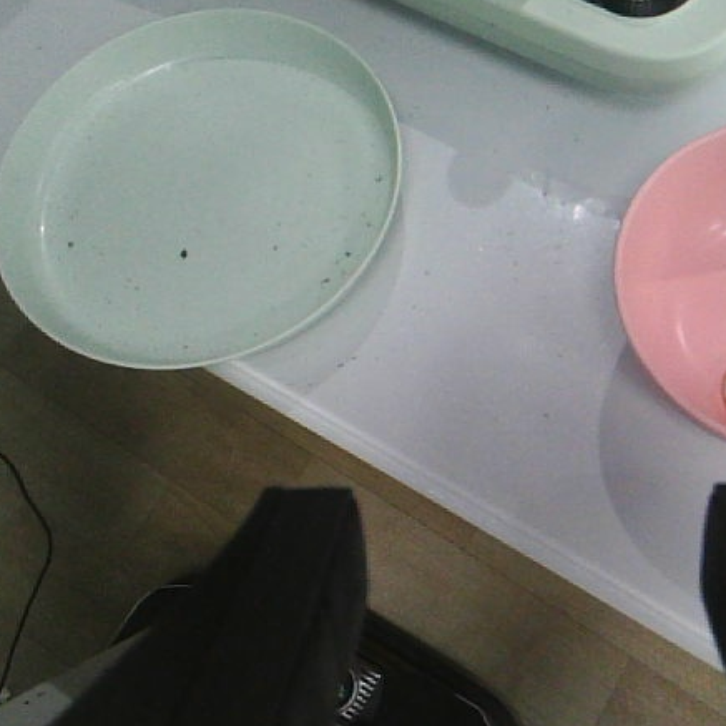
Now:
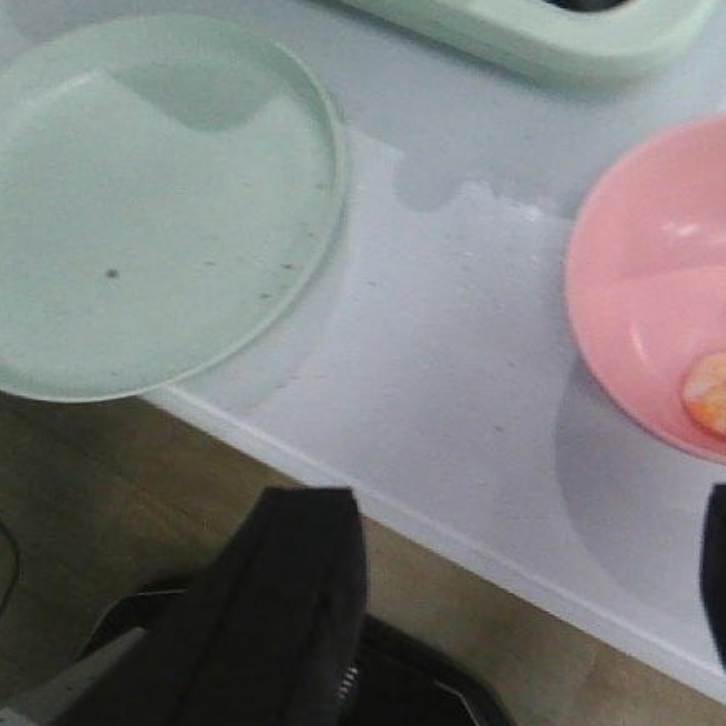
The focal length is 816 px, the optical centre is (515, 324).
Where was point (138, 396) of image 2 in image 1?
[206, 368]
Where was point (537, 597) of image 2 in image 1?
[576, 577]
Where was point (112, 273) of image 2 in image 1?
[184, 253]
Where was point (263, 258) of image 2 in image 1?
[323, 246]
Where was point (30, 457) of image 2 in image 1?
[70, 447]
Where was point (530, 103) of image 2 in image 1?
[582, 108]
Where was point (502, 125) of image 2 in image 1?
[554, 127]
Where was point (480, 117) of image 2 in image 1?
[533, 119]
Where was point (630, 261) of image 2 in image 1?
[675, 259]
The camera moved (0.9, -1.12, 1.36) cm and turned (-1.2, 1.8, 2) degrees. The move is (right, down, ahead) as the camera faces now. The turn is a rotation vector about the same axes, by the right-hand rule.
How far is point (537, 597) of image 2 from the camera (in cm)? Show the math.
In image 1: (576, 577)
Lens distortion: small
With the camera's turn undone = (576, 577) rotated by (1.2, -1.8, -2) degrees = (558, 556)
Parallax in y = 556 - 597 = -41 px
Pixels from centre = 556 - 324 = 232 px
Depth = (focal length · move down - pixels from centre · move ahead) / parallax = (816 · (-1.12) - 232 · 1.36) / (-41) = (-913.92 - 315.52) / (-41) = -1229.44 / (-41) = 30.0 cm
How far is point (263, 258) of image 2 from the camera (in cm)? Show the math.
In image 1: (323, 246)
Lens distortion: small
With the camera's turn undone = (323, 246) rotated by (1.2, -1.8, -2) degrees = (292, 235)
Parallax in x = 292 - 263 = 29 px
Pixels from centre = 292 - 515 = -223 px
Depth = (focal length · move right - pixels from centre · move ahead) / parallax = (816 · 0.9 - (-223) · 1.36) / 29 = (734.4 - (-303.28)) / 29 = 1037.68 / 29 = 35.8 cm
